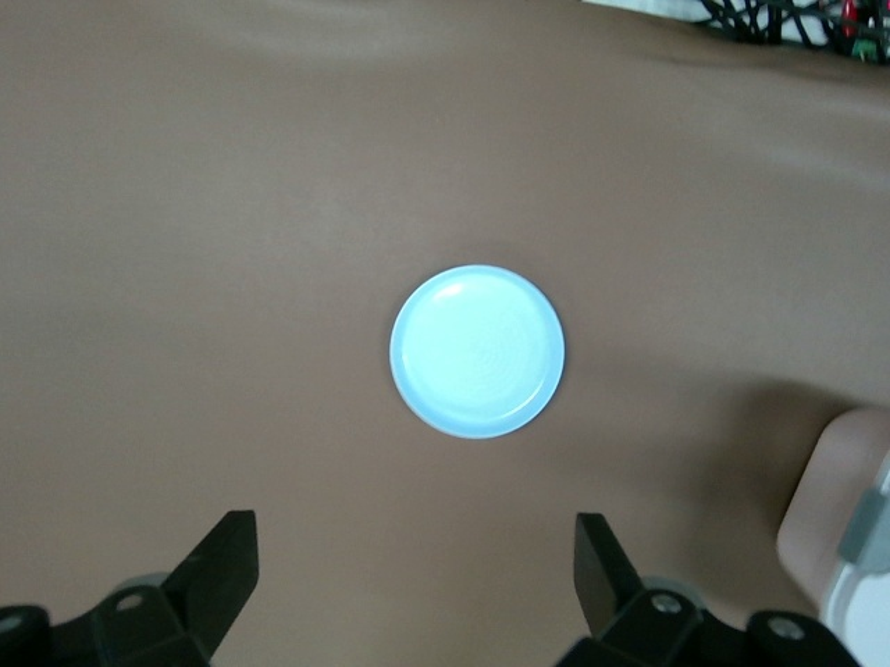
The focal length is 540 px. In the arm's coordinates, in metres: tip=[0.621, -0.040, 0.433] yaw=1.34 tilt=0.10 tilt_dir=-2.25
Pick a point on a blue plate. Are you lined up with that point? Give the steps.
Blue plate: pixel (477, 350)
Where the gripper would land: (476, 378)
Offset right in the image ≈ 0.002 m
Offset up in the image ≈ 0.030 m
Image right, in the arm's axes = (cos(yaw), sin(yaw)) = (cos(1.34), sin(1.34)) = (0.229, 0.973)
Image up, in the arm's axes = (-sin(yaw), cos(yaw)) = (-0.973, 0.229)
Move = offset right × image right + offset up × image up = 0.002 × (0.229, 0.973) + 0.030 × (-0.973, 0.229) = (-0.029, 0.009) m
New position = tip + move = (0.621, -0.040) + (-0.029, 0.009) = (0.592, -0.031) m
Length of the move = √((-0.029)² + 0.009²) = 0.030 m
Lined up (within 0.02 m)? 0.030 ≥ 0.02, so no
